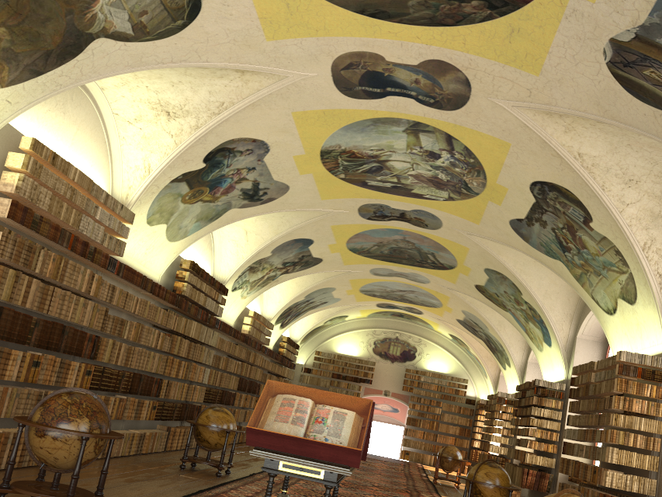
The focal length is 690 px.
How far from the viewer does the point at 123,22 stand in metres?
9.80

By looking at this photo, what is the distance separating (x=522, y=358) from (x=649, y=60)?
67.7 ft

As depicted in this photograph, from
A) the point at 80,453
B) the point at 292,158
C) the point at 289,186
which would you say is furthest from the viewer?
the point at 289,186

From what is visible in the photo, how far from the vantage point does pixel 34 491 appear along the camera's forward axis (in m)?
7.63

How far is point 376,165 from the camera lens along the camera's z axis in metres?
16.1

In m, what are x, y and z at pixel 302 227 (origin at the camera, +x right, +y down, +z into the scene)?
(-0.86, -0.61, 20.74)

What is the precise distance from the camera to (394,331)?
3843 centimetres

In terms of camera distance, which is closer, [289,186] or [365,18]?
[365,18]

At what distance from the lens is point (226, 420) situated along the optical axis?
565 inches

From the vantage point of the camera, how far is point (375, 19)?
10.4 metres

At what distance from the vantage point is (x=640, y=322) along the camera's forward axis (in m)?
13.7

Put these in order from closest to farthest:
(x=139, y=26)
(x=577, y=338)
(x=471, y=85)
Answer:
1. (x=139, y=26)
2. (x=471, y=85)
3. (x=577, y=338)

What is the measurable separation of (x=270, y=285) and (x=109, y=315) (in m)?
12.0

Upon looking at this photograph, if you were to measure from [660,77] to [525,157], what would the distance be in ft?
14.2

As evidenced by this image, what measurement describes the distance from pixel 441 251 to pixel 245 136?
32.4 feet

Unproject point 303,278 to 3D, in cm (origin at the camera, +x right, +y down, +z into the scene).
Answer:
(-111, 123, 2809)

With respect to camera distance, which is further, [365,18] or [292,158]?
[292,158]

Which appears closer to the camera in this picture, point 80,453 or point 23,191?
point 80,453

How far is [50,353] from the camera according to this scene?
12746 millimetres

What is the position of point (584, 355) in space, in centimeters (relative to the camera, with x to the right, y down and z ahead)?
(739, 312, 1993)

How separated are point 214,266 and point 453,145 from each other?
33.6 ft

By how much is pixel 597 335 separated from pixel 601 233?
7.47 metres

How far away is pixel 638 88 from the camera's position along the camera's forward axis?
9285 millimetres
